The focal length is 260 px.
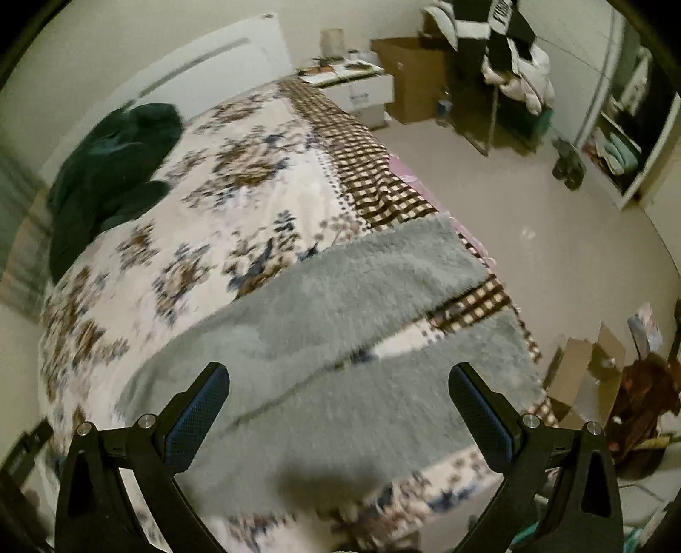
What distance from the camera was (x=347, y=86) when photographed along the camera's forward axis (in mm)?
1157

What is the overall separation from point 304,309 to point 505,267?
99.5cm

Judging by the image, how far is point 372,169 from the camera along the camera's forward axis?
0.659 metres

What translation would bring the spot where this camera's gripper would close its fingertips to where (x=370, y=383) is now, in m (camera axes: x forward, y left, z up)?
(0.300, -0.050, -0.130)

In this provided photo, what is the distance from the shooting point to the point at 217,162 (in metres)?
0.822

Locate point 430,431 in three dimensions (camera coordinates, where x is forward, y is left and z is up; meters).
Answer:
(0.390, -0.157, -0.252)

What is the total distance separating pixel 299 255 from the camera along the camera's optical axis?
1.861 feet

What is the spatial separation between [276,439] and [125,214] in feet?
3.358

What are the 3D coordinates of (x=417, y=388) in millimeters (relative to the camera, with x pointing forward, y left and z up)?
(414, -133, -173)

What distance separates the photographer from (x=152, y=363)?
0.493m

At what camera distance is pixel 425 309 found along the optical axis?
456 millimetres

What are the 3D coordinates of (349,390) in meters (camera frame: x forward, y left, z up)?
(0.432, -0.016, -0.179)

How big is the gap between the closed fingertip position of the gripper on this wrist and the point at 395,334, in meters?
0.350

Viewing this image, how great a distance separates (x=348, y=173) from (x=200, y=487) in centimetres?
85.9

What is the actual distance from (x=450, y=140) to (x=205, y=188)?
159.0cm

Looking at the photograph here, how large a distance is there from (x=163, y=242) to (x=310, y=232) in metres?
0.495

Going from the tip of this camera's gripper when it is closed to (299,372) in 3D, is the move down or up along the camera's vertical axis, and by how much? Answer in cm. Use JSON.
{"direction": "down", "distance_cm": 11.5}

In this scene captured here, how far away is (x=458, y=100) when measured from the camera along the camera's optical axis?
140.2 cm

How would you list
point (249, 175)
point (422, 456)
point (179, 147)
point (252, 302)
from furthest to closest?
point (179, 147) > point (249, 175) > point (252, 302) > point (422, 456)

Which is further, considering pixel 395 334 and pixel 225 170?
pixel 225 170

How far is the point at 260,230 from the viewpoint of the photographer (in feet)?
2.034

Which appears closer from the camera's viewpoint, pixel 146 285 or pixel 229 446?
pixel 229 446

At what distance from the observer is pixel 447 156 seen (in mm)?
1413

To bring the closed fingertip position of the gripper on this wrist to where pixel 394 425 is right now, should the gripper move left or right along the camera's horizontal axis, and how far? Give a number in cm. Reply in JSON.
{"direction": "right", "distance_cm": 9.2}

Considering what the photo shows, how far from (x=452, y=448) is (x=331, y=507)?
251 mm

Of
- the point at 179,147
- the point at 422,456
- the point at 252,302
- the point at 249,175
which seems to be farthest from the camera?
the point at 179,147

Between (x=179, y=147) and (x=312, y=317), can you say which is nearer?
(x=312, y=317)
